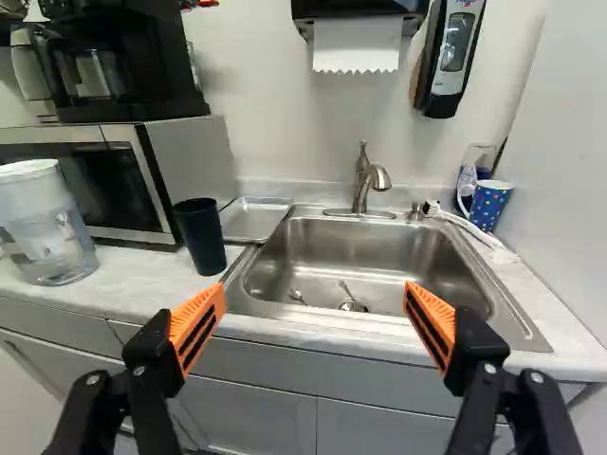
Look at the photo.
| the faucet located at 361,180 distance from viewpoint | 739 millimeters |
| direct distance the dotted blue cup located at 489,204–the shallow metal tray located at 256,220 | 719 millimeters |
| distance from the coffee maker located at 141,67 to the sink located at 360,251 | 806 millimeters |
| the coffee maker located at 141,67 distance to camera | 538 millimeters |
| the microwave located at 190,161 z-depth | 622 millimeters |
